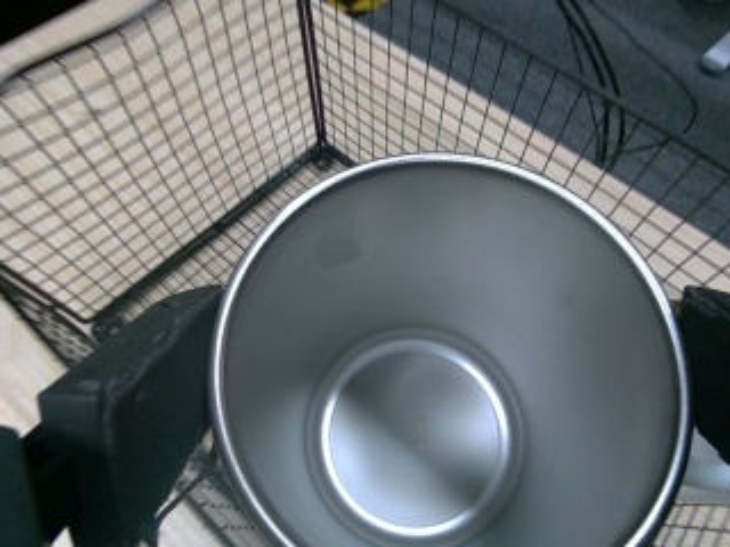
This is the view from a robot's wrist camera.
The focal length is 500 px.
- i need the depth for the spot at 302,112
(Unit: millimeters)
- 393 mm
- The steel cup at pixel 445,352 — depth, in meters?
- 0.118 m
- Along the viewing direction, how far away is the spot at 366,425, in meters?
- 0.111 m
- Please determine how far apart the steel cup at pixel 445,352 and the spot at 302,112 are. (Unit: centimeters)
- 31.9 cm
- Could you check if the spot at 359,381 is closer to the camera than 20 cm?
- yes
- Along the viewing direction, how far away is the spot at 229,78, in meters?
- 0.415 m
